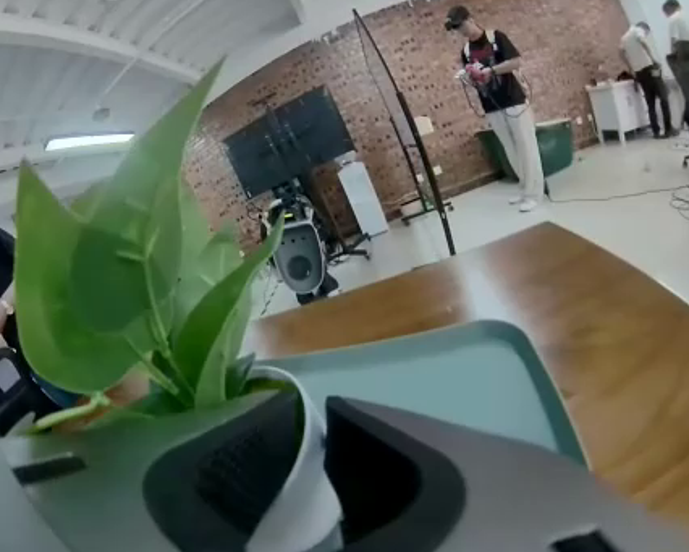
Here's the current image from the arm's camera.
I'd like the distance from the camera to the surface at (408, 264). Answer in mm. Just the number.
1923

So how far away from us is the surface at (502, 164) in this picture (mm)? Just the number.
2610

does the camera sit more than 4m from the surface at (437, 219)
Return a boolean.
false

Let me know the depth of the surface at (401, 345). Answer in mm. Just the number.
220

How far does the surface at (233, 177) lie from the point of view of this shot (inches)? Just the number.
115.2

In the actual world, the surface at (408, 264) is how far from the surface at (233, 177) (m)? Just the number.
2.548

